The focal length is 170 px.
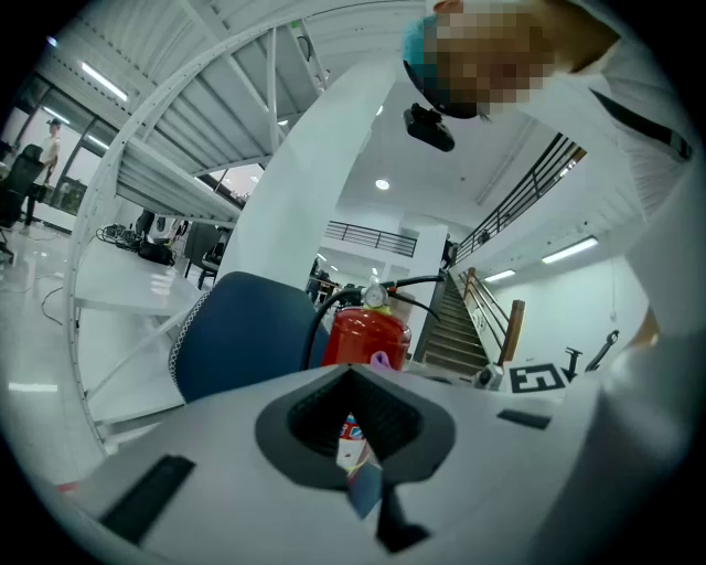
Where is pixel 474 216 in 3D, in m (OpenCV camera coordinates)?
(4.338, -2.274, 4.822)

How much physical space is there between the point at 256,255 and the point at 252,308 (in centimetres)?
17.6

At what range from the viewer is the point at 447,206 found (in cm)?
514.5

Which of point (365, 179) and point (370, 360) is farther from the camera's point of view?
point (365, 179)

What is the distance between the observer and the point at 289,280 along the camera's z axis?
570 millimetres

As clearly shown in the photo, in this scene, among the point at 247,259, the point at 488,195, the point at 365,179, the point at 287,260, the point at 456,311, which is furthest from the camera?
the point at 365,179

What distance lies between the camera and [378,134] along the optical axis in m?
3.690

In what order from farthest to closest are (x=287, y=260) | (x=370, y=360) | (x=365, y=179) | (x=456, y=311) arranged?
(x=365, y=179) → (x=456, y=311) → (x=287, y=260) → (x=370, y=360)

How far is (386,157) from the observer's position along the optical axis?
14.436 feet

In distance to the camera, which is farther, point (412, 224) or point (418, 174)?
point (412, 224)

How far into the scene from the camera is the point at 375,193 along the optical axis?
5991 mm

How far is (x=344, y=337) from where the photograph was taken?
220mm

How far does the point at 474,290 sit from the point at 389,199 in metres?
4.449

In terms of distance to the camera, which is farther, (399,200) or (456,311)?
(399,200)

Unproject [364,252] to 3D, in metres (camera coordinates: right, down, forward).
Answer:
(0.504, -1.104, 6.135)

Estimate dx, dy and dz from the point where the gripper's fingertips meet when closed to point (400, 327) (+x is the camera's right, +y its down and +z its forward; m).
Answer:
(0.061, 0.010, 0.112)

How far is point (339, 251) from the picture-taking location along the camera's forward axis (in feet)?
20.812

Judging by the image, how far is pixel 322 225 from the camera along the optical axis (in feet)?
2.162

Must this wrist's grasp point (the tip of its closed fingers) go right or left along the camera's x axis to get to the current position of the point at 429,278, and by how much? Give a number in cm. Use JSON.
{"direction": "right", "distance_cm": 10.8}

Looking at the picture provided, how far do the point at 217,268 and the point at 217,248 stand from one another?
2.138 meters

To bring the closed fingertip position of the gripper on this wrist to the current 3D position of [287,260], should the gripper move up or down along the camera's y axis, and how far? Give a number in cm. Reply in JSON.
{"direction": "up", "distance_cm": 12.4}

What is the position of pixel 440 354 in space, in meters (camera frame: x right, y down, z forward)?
(1.289, 1.056, 2.111)

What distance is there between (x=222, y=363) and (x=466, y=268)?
16.599 ft

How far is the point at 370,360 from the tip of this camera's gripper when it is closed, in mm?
104

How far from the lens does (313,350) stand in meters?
0.490

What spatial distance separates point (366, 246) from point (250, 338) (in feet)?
19.782

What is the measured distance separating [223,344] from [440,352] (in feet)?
8.516
